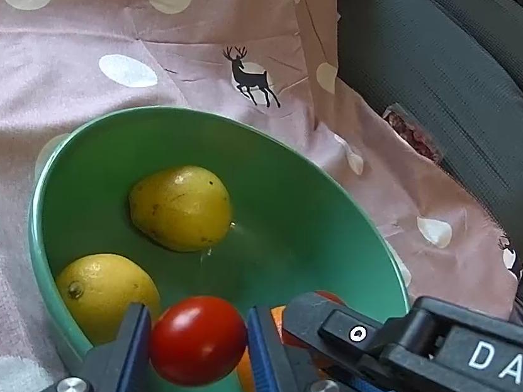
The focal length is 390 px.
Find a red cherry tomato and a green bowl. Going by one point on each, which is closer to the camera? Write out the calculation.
Red cherry tomato: at (197, 340), depth ≈ 11.6 cm
Green bowl: at (299, 235), depth ≈ 26.6 cm
Depths: 11.6 < 26.6
Closer to the camera: red cherry tomato
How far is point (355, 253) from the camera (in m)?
0.24
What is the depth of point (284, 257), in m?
0.27
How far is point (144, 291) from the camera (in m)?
0.17
